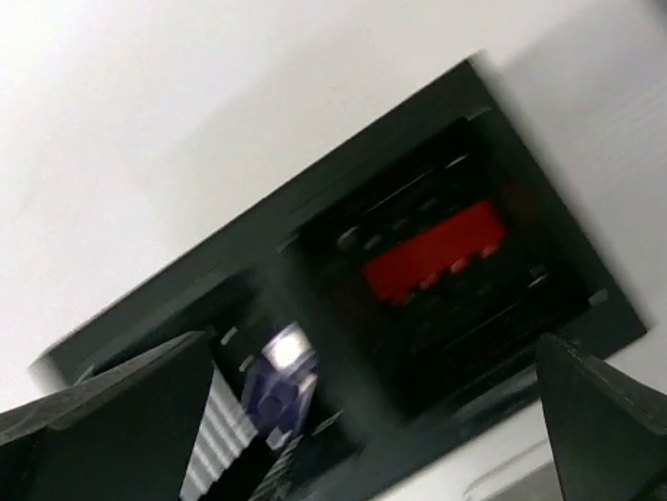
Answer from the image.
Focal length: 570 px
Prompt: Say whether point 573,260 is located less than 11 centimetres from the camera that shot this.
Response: No.

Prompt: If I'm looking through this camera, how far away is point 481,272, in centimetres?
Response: ~29.0 centimetres.

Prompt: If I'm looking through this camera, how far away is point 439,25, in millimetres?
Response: ~313 millimetres.

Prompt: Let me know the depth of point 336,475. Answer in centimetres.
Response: ~19.7 centimetres.

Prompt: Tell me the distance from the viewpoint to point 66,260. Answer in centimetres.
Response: ~36.0 centimetres.

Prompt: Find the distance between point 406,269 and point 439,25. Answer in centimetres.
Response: ~16.1 centimetres.

